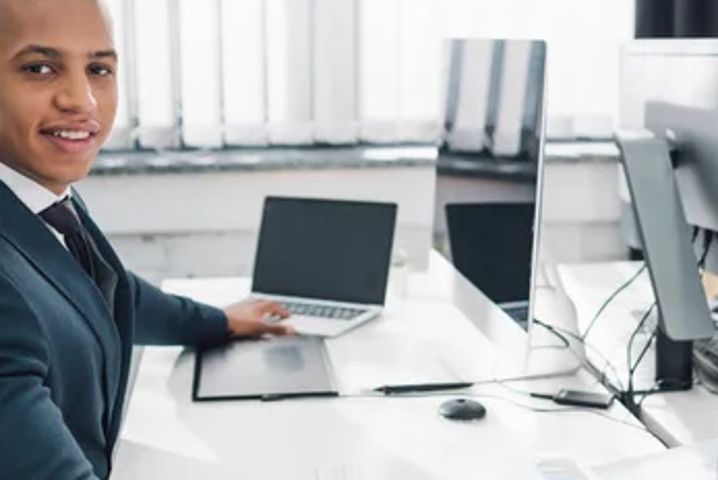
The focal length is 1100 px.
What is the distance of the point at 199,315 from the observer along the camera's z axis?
181cm

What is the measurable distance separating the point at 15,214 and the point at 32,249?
0.04 m

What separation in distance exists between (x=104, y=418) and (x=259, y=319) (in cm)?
58

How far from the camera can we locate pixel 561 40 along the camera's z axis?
281 cm

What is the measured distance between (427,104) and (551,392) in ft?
4.25

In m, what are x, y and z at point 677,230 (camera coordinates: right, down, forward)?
(0.44, -0.01, 1.54)

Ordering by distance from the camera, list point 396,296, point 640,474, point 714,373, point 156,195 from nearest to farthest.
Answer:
point 640,474 < point 714,373 < point 396,296 < point 156,195

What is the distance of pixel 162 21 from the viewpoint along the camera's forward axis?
2.66 m

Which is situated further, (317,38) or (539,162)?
(317,38)

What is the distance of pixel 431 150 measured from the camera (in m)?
2.79

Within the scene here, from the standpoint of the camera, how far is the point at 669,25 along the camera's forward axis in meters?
2.74

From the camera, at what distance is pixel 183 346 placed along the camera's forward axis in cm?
185

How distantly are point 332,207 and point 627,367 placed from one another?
63 cm

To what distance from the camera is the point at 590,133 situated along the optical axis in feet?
9.32

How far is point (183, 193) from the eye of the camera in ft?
8.76

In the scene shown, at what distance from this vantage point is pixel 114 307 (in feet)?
4.66

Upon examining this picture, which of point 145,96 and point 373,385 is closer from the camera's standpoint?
point 373,385

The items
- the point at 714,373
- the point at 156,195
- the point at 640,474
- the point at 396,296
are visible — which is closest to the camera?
the point at 640,474

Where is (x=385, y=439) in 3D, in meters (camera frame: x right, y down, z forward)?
(0.03, 0.26, 1.43)

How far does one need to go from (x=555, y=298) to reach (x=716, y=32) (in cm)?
115

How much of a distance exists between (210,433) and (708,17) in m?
1.84

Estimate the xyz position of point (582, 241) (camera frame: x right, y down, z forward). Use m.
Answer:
(0.57, 0.00, 2.84)

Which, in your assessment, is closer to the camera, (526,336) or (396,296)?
(526,336)
